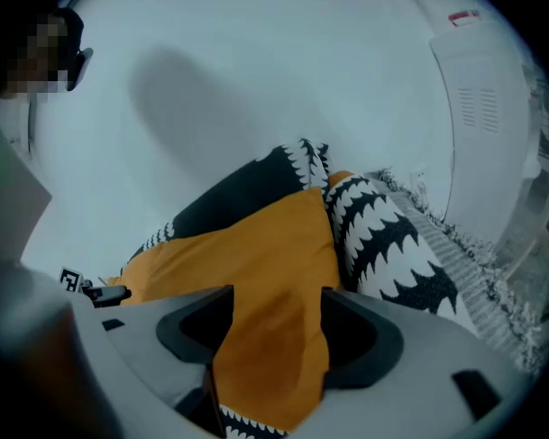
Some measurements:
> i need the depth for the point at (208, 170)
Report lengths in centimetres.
I'd say 36.5 cm.
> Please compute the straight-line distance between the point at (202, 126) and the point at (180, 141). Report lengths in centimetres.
Estimated: 8.2 cm.
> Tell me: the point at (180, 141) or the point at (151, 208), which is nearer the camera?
That would be the point at (180, 141).
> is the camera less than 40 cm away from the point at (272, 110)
Yes
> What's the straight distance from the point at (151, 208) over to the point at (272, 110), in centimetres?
Looks like 55.9 cm.
